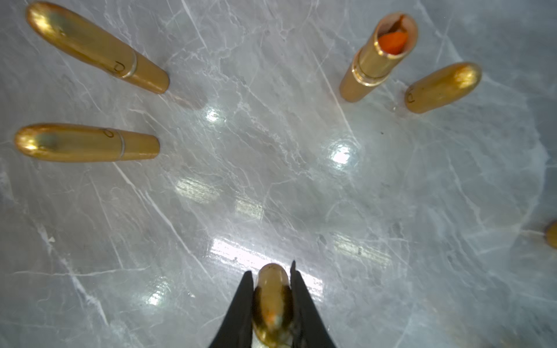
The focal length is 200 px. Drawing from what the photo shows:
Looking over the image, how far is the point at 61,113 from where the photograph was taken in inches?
6.47

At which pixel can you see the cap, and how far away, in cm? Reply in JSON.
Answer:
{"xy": [271, 304], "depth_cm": 7.8}

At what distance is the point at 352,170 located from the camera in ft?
0.45

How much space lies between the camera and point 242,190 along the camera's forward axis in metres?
0.15

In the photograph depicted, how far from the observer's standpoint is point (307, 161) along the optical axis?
0.458 ft

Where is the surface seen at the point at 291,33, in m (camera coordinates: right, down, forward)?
(0.014, -0.089, 0.136)

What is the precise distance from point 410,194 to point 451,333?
0.09 m

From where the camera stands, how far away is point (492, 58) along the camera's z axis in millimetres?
121

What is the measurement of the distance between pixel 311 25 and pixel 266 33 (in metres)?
0.03

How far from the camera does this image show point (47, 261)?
17.6 cm

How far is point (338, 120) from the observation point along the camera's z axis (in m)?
0.14

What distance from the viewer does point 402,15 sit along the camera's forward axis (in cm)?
7.5

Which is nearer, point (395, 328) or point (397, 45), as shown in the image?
point (397, 45)

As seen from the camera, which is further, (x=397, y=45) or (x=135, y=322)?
(x=135, y=322)

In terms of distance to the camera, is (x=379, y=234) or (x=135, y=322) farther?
(x=135, y=322)

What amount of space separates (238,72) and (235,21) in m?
0.03

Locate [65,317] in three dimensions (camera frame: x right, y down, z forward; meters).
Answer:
(-0.188, 0.125, 0.177)

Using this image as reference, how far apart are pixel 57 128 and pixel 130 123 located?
0.07m
